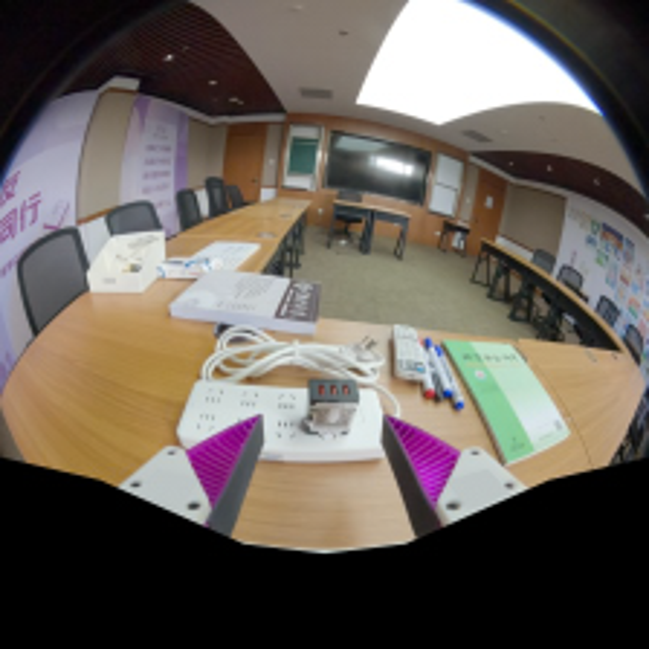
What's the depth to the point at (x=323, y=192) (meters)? 4.916m
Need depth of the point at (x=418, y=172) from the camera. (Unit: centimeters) 460.9cm
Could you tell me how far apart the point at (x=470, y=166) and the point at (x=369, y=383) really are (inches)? 262.7in
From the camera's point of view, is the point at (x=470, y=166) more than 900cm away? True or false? false
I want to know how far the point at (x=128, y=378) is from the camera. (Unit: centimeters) 27.9cm
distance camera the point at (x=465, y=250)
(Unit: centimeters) 525.5cm
